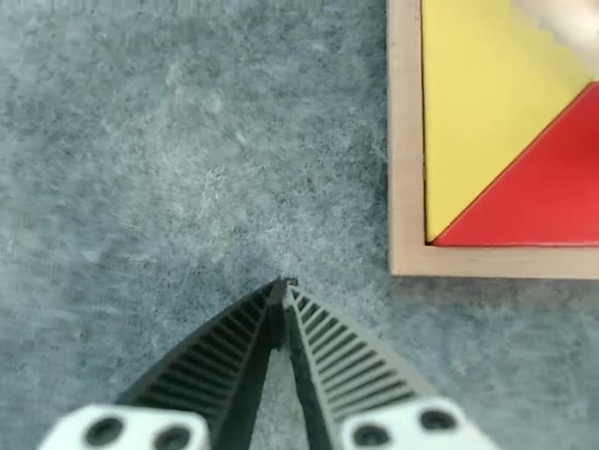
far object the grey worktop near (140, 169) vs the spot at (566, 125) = grey worktop near (140, 169)
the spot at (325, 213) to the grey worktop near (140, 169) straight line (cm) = 7
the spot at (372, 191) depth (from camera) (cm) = 14
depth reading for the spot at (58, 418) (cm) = 14
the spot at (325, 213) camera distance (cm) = 14
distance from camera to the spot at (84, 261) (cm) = 15
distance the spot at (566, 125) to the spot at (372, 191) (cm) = 6
